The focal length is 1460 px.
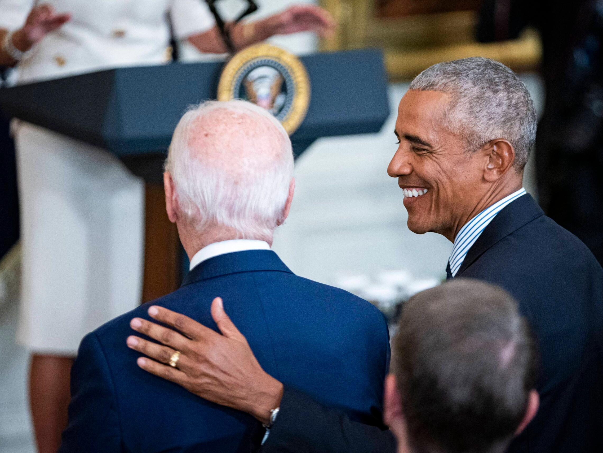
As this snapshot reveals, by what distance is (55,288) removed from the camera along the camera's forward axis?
4.79m

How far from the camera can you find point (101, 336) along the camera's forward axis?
2.62m

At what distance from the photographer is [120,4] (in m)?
4.60

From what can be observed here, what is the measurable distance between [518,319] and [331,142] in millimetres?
6618

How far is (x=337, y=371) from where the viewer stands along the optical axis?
2.72 meters

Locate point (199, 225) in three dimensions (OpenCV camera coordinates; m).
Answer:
(-0.19, 0.00, 2.75)

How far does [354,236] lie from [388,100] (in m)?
4.31

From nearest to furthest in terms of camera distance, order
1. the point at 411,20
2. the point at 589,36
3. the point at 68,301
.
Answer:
the point at 68,301, the point at 589,36, the point at 411,20

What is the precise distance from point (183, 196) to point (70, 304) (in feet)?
7.32

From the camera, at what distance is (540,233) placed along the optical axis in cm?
318

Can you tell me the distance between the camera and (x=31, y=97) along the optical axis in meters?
4.04

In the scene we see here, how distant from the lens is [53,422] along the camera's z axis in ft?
14.9

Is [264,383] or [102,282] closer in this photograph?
[264,383]

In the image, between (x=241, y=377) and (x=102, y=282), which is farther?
(x=102, y=282)

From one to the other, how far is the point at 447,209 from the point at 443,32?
486 cm

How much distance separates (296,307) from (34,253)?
2135mm

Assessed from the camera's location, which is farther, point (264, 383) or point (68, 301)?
point (68, 301)

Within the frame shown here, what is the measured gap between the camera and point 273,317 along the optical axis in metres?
2.68

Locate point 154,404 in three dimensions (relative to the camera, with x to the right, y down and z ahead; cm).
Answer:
(-26, 31, 254)

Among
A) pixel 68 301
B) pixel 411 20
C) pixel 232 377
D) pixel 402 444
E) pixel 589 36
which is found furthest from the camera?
pixel 411 20

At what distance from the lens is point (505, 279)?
287 cm

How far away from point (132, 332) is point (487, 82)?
1.08m

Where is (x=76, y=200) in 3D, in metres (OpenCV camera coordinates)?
(-0.74, -0.08, 4.77)
